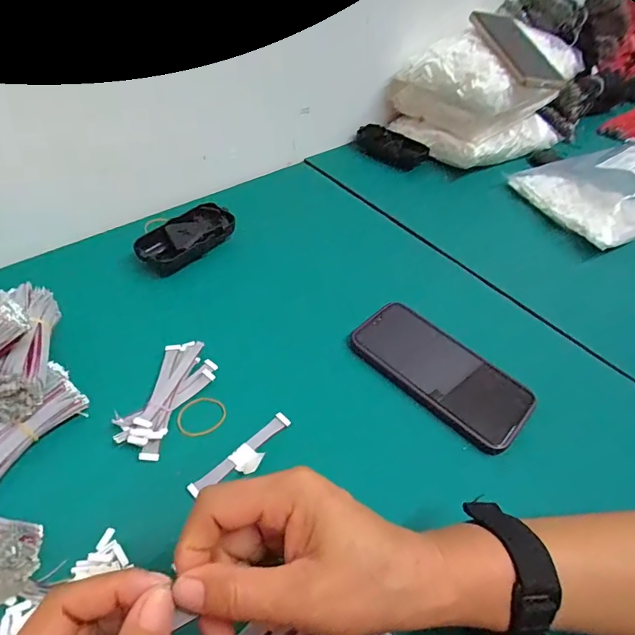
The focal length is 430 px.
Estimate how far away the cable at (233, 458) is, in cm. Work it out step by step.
Opposite edges: (194, 499), (290, 421)
True size ≈ 9.4 cm
Size in pixels = √((290 - 194)² + (499 - 421)²) = 124 px
Depth = focal length × true size / size in pixels = 430 × 9.4 / 124 = 32.6 cm
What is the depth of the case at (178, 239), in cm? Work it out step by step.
Opposite edges: (143, 263), (231, 213)
True size ≈ 11.1 cm
Size in pixels = √((231 - 143)² + (263 - 213)²) = 101 px
Depth = focal length × true size / size in pixels = 430 × 11.1 / 101 = 47.3 cm
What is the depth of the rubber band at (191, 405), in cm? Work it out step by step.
Opposite edges: (176, 417), (226, 417)
True size ≈ 4.0 cm
Size in pixels = 226 - 176 = 50 px
Depth = focal length × true size / size in pixels = 430 × 4.0 / 50 = 34.4 cm
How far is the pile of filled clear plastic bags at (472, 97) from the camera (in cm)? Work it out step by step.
Opposite edges: (393, 76), (572, 76)
True size ≈ 28.0 cm
Size in pixels = 572 - 393 = 179 px
Depth = focal length × true size / size in pixels = 430 × 28.0 / 179 = 67.3 cm
